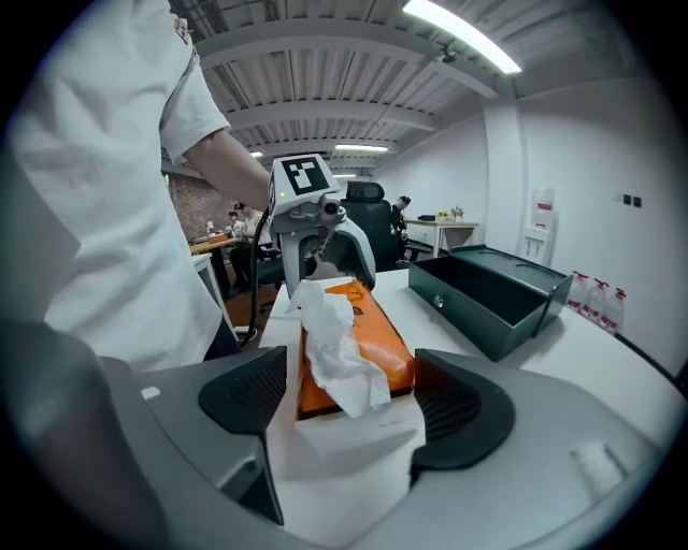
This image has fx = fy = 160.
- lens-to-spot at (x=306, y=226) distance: 21cm
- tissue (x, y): (x=333, y=344)
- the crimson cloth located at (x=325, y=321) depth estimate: Not visible
